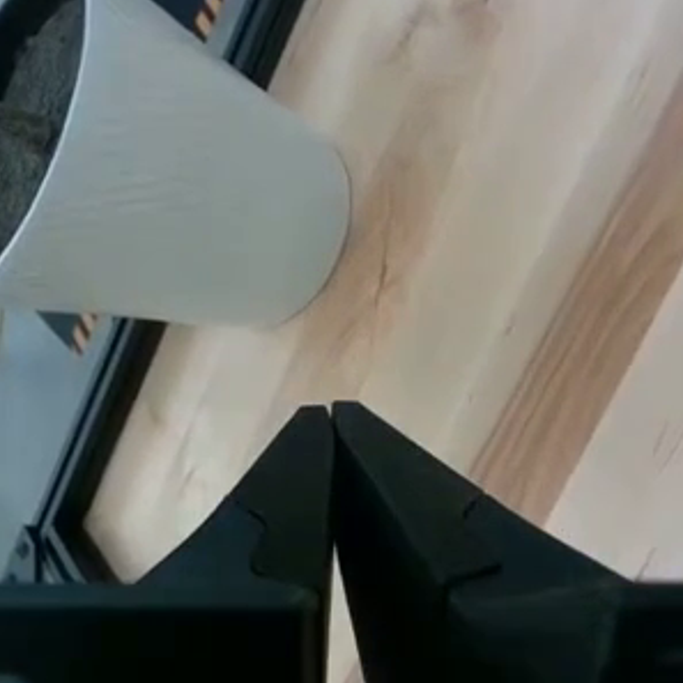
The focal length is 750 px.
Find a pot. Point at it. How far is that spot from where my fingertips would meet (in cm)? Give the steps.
Where the fingertips would meet: pixel (324, 436), depth ≈ 11.0 cm
Pot: pixel (185, 221), depth ≈ 25.3 cm
Ahead = object depth - fingertip depth = 25.3 - 11.0 = 14.3 cm
Right of the fingertips ≈ -3.4 cm
Down from the fingertips ≈ -4.7 cm
Total distance = sqrt(ahead^2 + right^2 + down^2) = sqrt(14.3^2 + (-3.4)^2 + (-4.7)^2) = 15.4 cm
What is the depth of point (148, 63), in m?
0.229
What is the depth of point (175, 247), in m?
0.258
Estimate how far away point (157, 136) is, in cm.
23.3
